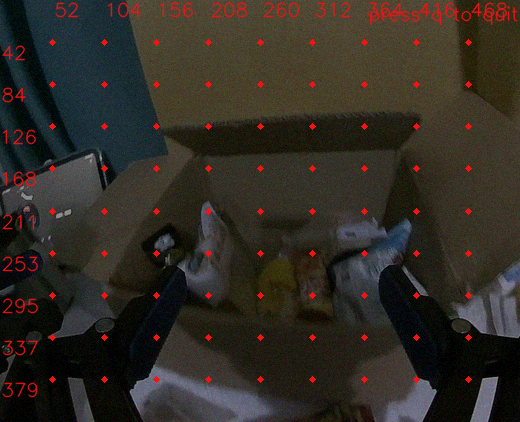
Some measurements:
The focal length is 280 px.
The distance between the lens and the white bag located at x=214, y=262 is 24.8 cm.
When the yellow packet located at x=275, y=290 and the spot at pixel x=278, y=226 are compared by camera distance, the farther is the spot at pixel x=278, y=226.
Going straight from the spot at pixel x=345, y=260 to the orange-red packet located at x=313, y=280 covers 3.8 cm.
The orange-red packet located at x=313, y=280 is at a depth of 27.9 cm.
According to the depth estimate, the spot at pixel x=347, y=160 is 33.5 cm from the camera.
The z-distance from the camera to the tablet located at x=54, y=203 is 38.1 cm.
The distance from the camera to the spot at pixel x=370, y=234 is 26.4 cm.
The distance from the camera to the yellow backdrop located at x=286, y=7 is 21.9 cm.
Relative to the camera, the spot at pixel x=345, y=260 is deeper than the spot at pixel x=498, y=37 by 13.4 cm.
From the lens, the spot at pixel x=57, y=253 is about 38.2 cm away.
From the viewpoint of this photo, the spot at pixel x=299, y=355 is 17.1 cm away.
